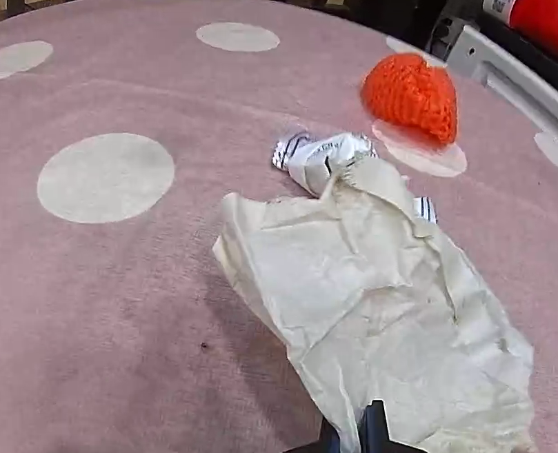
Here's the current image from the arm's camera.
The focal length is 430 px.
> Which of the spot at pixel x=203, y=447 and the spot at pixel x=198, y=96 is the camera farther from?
The spot at pixel x=198, y=96.
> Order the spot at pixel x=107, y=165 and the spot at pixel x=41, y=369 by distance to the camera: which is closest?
The spot at pixel x=41, y=369.
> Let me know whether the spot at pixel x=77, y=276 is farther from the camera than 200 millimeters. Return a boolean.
False
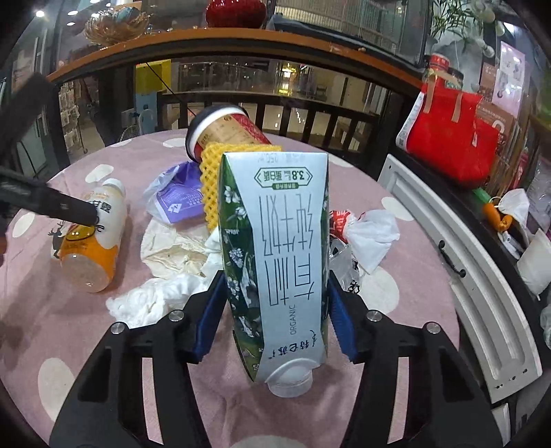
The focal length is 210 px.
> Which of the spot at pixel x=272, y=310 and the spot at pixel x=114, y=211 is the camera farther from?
The spot at pixel x=114, y=211.
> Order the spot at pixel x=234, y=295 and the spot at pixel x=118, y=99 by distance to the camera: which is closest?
The spot at pixel x=234, y=295.
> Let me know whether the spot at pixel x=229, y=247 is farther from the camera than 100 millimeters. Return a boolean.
False
